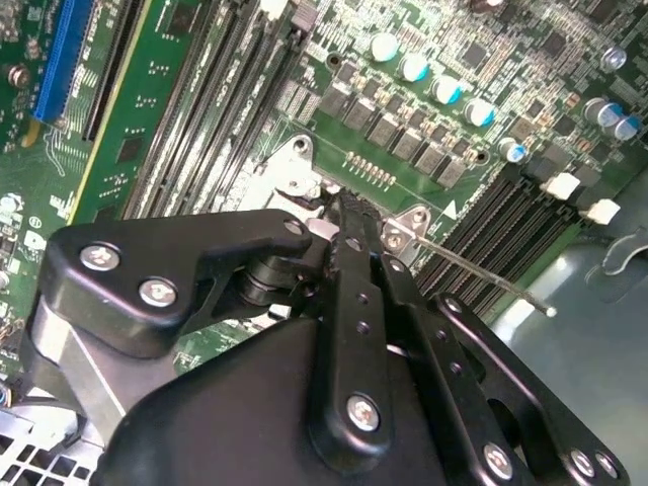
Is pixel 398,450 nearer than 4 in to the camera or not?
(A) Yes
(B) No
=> A
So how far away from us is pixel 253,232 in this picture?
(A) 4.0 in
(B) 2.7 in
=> A
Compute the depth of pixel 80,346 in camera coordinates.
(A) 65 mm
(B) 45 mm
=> A
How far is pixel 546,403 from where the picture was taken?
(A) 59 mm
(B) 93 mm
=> B
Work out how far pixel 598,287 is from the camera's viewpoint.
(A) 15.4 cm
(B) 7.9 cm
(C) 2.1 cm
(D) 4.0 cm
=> A
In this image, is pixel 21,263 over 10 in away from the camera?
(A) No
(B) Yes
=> A
